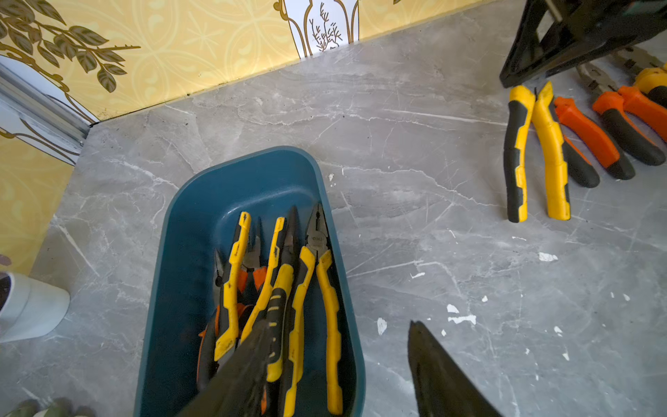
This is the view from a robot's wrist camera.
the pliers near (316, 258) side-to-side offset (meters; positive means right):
-0.019
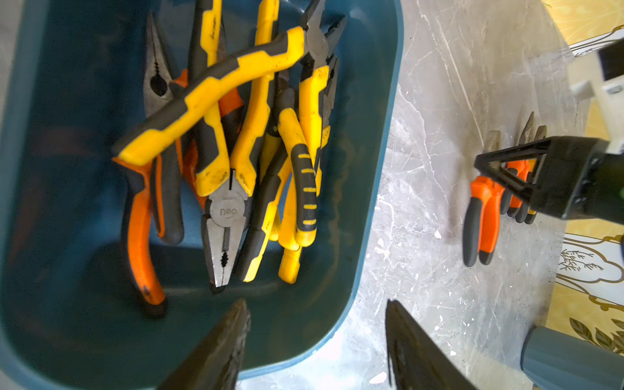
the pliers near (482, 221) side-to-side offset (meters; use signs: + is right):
0.207
